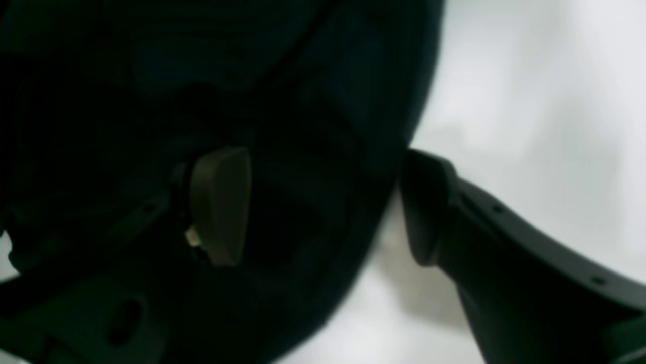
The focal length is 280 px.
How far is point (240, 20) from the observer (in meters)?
0.109

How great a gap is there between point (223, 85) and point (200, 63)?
0.013 m

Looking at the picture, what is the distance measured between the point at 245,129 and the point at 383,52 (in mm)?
61

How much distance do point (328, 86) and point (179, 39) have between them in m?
0.066

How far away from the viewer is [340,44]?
0.100 meters

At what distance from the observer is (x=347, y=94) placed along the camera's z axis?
0.101 meters

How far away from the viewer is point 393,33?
0.320 feet

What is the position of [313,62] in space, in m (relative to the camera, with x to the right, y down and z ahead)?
(-0.004, -0.045, 0.103)

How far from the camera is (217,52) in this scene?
0.367 ft

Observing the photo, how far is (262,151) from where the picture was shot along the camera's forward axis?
0.367 feet

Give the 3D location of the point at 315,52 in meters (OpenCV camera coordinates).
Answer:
(-0.003, -0.048, 0.103)

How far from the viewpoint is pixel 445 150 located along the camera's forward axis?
120mm

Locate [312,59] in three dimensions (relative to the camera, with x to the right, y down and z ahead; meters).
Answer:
(-0.004, -0.046, 0.103)

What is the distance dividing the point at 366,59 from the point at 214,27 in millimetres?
63

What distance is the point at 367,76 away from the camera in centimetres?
10.0

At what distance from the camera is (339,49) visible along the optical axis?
101mm

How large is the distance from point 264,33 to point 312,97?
0.033 metres
